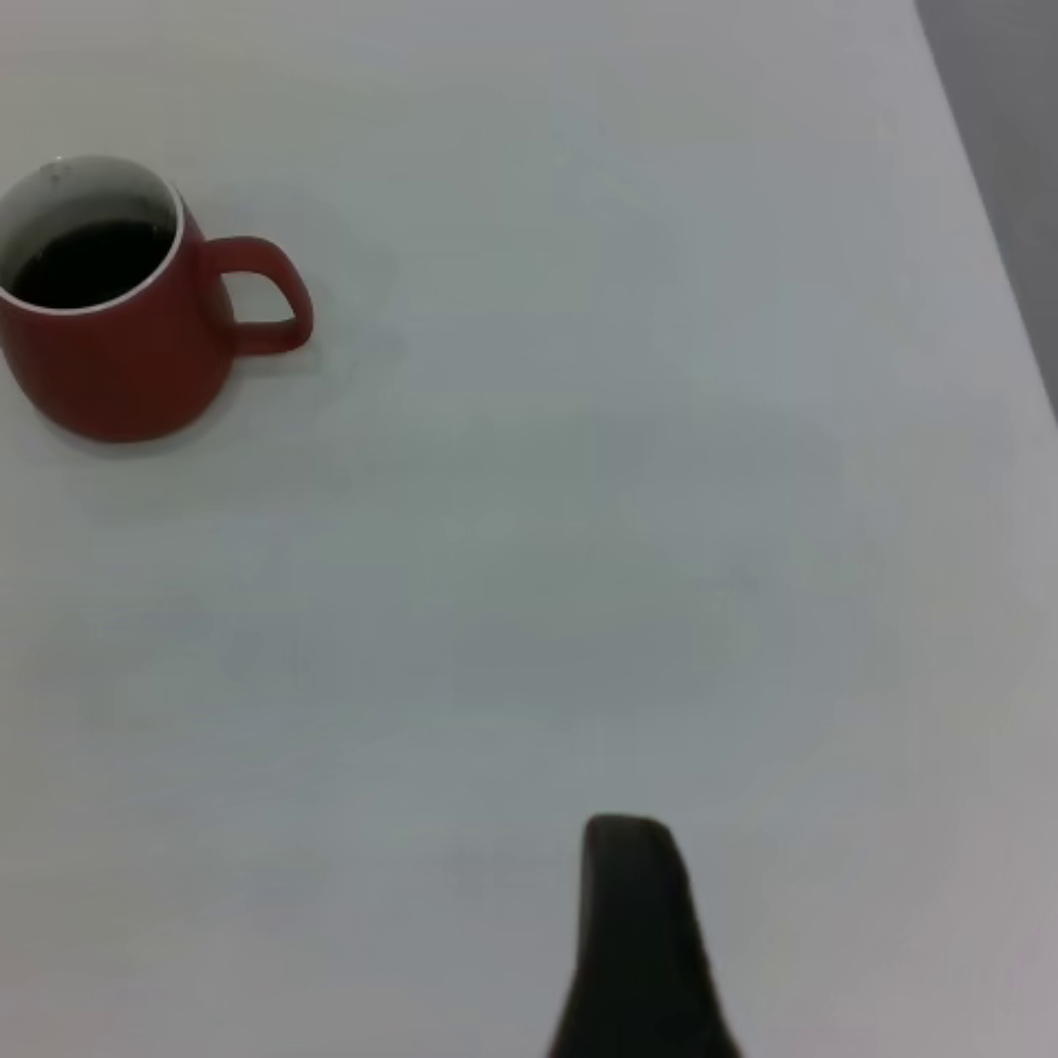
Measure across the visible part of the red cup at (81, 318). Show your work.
True size: about 9.3 cm
Edges: (9, 368), (203, 234)
Apparent size = sqrt((203 - 9)^2 + (368 - 234)^2) = 236 px
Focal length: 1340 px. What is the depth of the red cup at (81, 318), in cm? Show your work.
Distance from the camera = focal length * true size / apparent size = 1340 * 9.3 / 236 = 52.8 cm
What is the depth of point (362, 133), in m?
0.662
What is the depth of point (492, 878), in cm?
48.3
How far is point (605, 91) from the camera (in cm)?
67.2
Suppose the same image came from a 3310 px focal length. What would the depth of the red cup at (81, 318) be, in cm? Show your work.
Distance from the camera = focal length * true size / apparent size = 3310 * 9.3 / 236 = 130.4 cm
